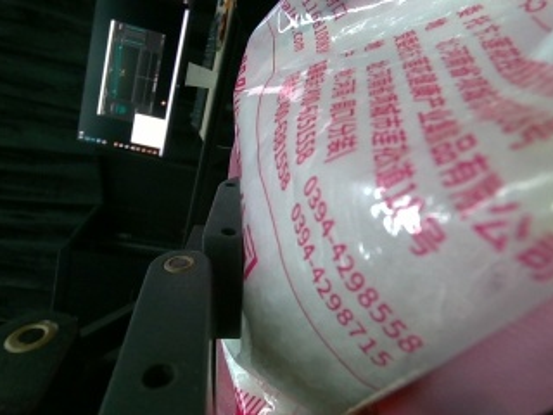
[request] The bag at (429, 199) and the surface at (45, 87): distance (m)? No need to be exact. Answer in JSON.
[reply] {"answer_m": 2.20}
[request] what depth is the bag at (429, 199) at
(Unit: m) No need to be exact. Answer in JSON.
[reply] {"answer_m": 0.06}
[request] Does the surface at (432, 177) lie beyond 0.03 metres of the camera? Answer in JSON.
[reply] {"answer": true}
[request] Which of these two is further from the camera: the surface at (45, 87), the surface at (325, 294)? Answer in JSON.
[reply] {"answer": "surface at (45, 87)"}
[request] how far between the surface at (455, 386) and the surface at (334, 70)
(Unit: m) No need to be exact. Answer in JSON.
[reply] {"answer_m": 0.07}
